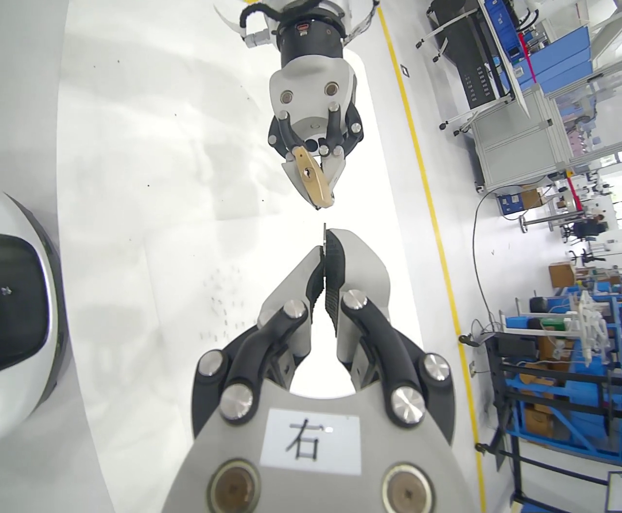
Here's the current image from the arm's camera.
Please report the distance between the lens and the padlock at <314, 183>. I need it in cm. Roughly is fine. 19cm
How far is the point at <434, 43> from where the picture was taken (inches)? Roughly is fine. 120in
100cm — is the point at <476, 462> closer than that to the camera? Nope
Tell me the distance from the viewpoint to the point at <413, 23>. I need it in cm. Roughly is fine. 281cm
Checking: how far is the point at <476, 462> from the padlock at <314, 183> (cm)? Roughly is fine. 309cm
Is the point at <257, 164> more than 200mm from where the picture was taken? Yep
